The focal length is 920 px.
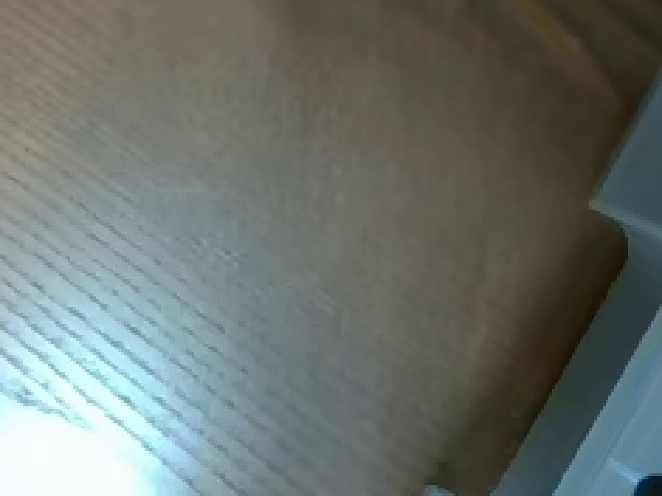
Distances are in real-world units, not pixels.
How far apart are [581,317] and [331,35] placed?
0.394 ft

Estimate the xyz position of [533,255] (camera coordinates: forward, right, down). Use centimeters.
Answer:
(30.7, 6.2, 0.2)

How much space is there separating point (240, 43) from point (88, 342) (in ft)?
0.362

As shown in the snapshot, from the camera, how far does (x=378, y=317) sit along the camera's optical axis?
30.5 cm

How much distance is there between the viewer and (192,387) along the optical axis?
11.92 inches

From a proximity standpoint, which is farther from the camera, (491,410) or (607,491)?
(491,410)

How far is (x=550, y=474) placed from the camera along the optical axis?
0.311 m

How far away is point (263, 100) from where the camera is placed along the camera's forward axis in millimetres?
295

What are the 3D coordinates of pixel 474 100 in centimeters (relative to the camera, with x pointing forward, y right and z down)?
(30.0, 4.4, -4.7)

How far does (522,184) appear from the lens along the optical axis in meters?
0.304

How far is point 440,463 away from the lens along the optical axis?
31.2 centimetres

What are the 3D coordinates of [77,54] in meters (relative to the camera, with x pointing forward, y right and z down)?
(0.288, -0.083, -0.063)

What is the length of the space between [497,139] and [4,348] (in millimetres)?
175

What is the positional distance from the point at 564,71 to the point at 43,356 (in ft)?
0.628

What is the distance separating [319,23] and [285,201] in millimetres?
58

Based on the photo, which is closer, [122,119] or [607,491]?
[607,491]

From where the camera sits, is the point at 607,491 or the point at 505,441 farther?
the point at 505,441

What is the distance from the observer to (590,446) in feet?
0.599

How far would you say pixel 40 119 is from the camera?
11.40 inches

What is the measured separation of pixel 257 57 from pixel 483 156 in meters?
0.078

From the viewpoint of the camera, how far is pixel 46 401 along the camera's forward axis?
0.299 meters
